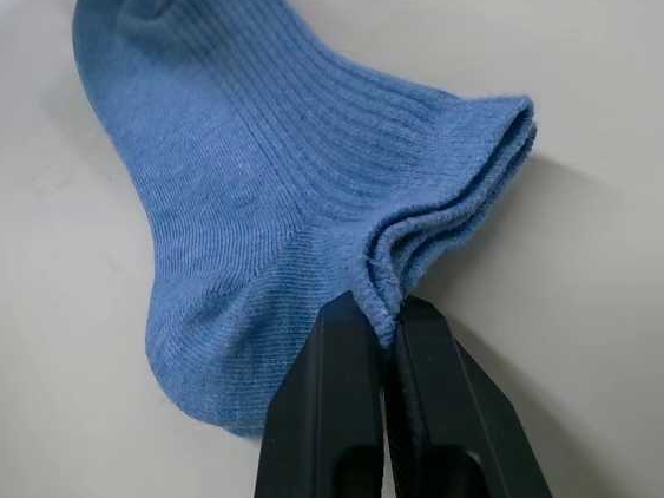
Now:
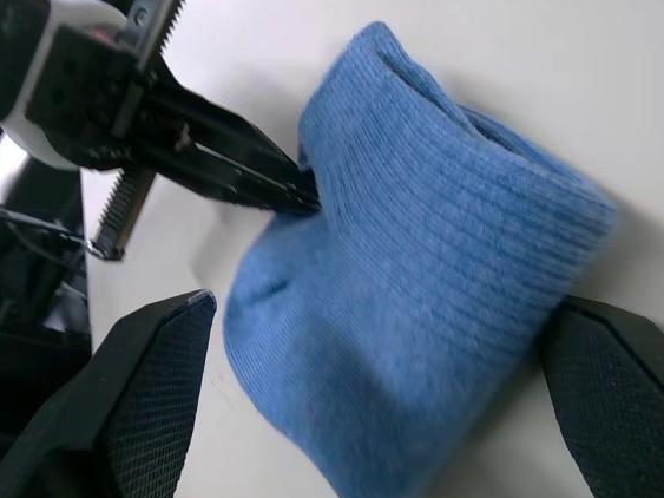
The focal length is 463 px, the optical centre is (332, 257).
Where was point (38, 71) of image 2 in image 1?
out of view
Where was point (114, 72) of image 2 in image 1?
out of view
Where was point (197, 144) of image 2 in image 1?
out of view
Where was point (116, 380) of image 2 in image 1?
on the gripper
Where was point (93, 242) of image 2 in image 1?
out of view
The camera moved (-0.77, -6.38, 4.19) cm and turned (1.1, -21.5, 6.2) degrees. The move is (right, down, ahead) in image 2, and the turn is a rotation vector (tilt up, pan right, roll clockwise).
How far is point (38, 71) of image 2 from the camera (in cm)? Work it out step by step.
In image 1: out of view, so can't triangulate
Estimated depth ≈ 13.9 cm
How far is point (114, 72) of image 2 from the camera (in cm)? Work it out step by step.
In image 1: out of view, so can't triangulate
Estimated depth ≈ 14.5 cm
